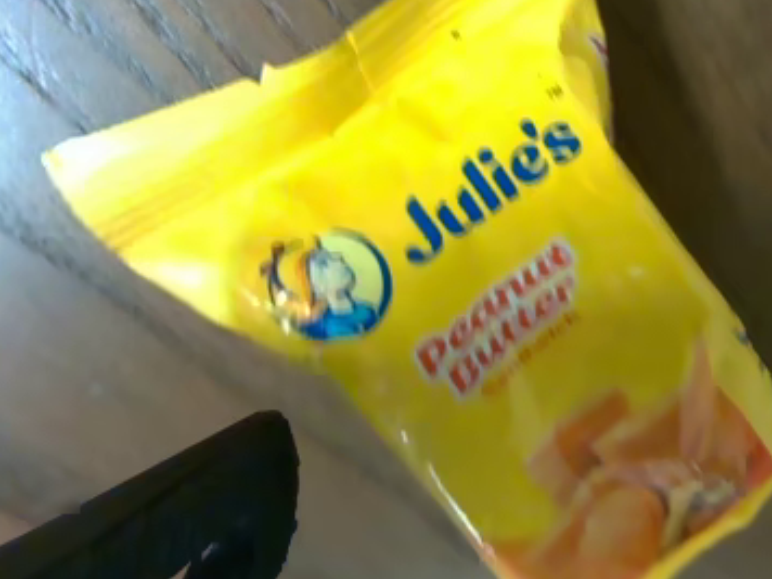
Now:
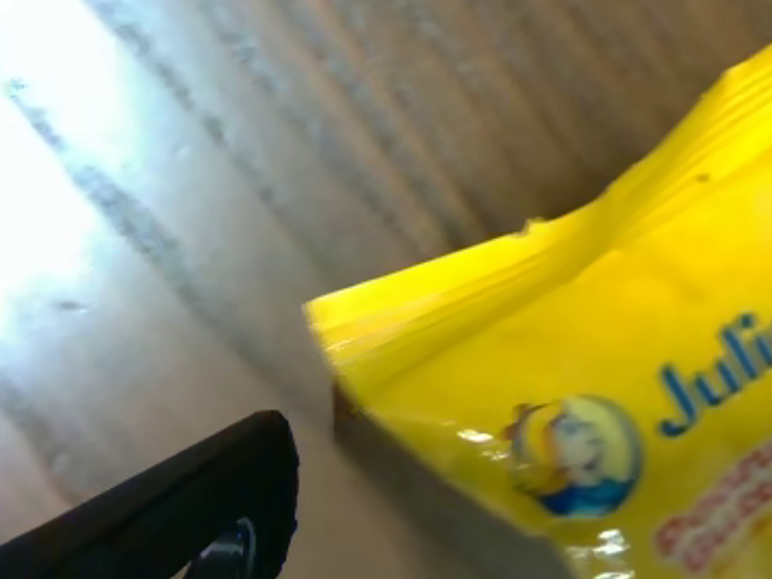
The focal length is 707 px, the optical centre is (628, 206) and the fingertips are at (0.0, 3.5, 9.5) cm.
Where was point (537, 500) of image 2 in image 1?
[296, 329]
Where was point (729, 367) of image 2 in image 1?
[473, 198]
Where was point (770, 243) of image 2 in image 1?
[510, 86]
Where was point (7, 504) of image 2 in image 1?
out of view
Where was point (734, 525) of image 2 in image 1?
[498, 348]
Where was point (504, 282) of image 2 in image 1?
[252, 132]
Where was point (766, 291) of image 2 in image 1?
[505, 128]
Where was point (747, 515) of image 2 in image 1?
[510, 338]
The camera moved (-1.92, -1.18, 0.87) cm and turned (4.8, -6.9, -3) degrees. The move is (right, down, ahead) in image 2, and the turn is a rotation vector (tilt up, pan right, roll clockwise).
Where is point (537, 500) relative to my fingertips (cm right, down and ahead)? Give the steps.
In image 1: (296, 329)
Lens distortion: small
With the camera's turn undone = (296, 329) rotated by (-4.8, 6.9, 3) degrees = (383, 369)
Shift in x = 383 - 537 = -154 px
Pixels from centre = 383 - 628 = -245 px
Depth = (focal length · move right - pixels from centre · move ahead) / shift = (707 · (-1.92) - (-245) · 0.87) / (-154) = (-1357.44 - (-213.15)) / (-154) = -1144.29 / (-154) = 7.4 cm
Right of the camera = (x - centre x) · depth / focal length = (537 - 628) · 7.4 / 707 = -1.0 cm
Down from the camera = (y - centre y) · depth / focal length = (500 - 206) · 7.4 / 707 = 3.1 cm
From the fingertips = (right, down, depth) - fingertips = (-1.0, 3.1, 7.4) - (0.0, 3.5, 9.5) = (-1.0, -0.4, -2.1) cm
Between the fingers? maybe
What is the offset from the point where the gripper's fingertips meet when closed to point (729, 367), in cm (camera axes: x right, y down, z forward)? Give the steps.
In image 1: (473, 198)
Lens distortion: small
With the camera's turn undone = (473, 198) rotated by (-4.8, 6.9, 3) degrees = (559, 251)
Shift in x = 559 - 729 = -170 px
Pixels from centre = 559 - 628 = -69 px
Depth = (focal length · move right - pixels from centre · move ahead) / shift = (707 · (-1.92) - (-69) · 0.87) / (-170) = (-1357.44 - (-60.03)) / (-170) = -1297.41 / (-170) = 7.6 cm
Right of the camera = (x - centre x) · depth / focal length = (729 - 628) · 7.6 / 707 = 1.1 cm
Down from the camera = (y - centre y) · depth / focal length = (367 - 206) · 7.6 / 707 = 1.7 cm
From the fingertips = (right, down, depth) - fingertips = (1.1, 1.7, 7.6) - (0.0, 3.5, 9.5) = (1.1, -1.8, -1.9) cm
Between the fingers? no
